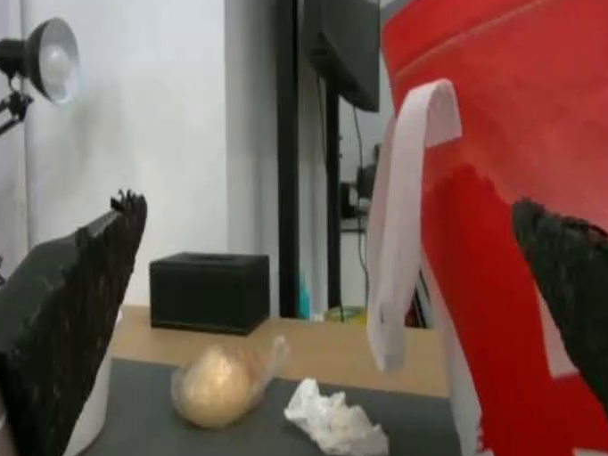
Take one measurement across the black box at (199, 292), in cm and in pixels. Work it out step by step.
Real size: about 22.4 cm
Edges: (151, 291), (269, 295)
Size in pixels = sqrt((269 - 151)^2 + (295 - 291)^2) = 118 px
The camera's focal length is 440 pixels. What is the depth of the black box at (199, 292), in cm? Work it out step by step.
Depth = focal length * real size / size in pixels = 440 * 22.4 / 118 = 83.5 cm
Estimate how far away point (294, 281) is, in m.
1.021
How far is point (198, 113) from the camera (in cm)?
92.4
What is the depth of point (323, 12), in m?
0.783
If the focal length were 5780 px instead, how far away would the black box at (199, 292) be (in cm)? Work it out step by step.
Depth = focal length * real size / size in pixels = 5780 * 22.4 / 118 = 1097.2 cm
